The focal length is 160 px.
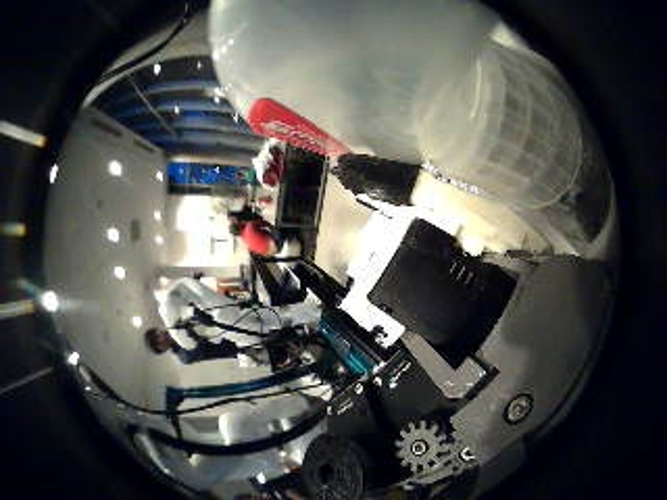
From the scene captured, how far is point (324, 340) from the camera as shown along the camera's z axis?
2.088 ft

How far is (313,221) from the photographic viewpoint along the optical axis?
2078mm

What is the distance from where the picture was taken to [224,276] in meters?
5.322

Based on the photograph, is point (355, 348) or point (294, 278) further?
point (294, 278)

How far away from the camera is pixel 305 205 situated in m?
2.309

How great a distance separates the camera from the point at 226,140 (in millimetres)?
3535

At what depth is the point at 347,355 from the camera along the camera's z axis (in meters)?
0.513

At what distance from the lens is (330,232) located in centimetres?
70.7

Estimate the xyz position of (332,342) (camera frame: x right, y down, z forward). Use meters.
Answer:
(-0.001, 0.394, 0.582)

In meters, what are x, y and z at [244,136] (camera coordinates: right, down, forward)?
(-2.667, -3.356, 3.767)

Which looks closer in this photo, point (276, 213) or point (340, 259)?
point (340, 259)

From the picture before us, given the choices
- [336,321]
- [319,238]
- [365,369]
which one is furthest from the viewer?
[319,238]

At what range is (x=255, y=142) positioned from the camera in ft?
13.078

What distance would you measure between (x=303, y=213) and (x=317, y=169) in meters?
0.685

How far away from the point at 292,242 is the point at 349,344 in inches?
75.55

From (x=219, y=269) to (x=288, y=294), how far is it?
600.3 centimetres

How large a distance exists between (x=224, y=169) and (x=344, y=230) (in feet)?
21.579

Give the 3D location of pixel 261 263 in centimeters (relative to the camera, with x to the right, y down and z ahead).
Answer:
(-63.7, 15.3, 133.8)

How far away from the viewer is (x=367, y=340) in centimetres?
46.9

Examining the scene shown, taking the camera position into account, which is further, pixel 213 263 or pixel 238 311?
pixel 213 263

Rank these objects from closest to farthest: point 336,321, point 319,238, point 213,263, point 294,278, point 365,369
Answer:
point 365,369
point 336,321
point 319,238
point 294,278
point 213,263

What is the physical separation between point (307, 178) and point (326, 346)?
228.6 cm

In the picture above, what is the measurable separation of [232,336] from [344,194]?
669 mm
